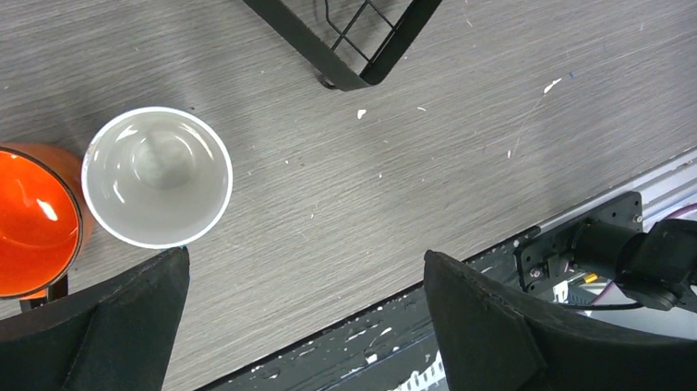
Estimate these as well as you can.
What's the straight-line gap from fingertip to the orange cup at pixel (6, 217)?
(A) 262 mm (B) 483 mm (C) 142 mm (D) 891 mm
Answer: A
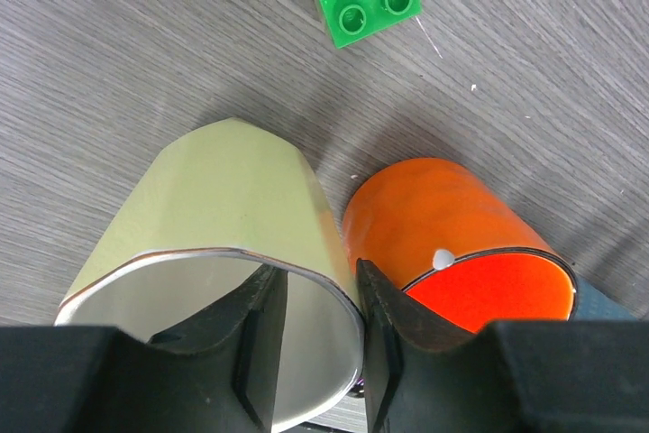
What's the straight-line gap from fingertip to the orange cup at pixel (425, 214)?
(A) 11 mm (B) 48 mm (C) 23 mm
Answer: B
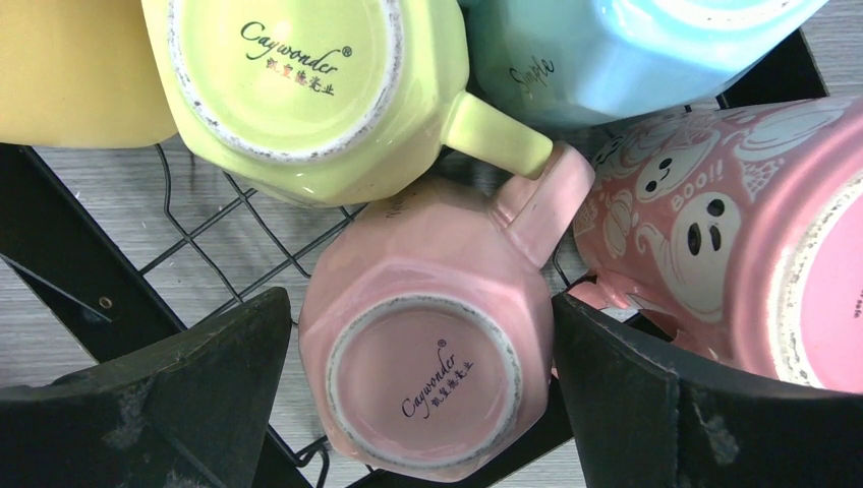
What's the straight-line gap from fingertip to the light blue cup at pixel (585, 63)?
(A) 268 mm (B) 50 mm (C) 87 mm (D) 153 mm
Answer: C
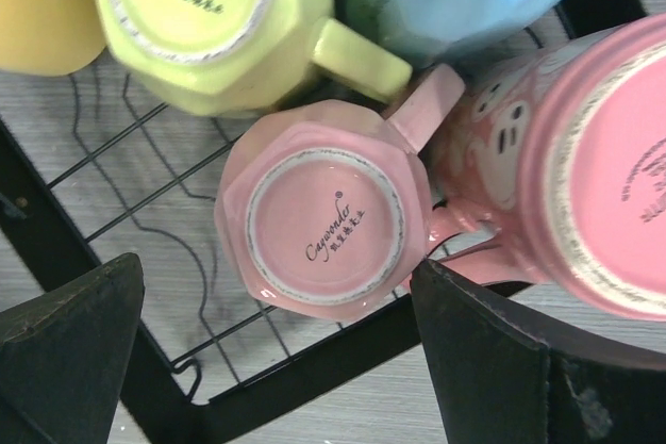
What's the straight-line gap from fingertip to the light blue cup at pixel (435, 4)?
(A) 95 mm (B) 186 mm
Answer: A
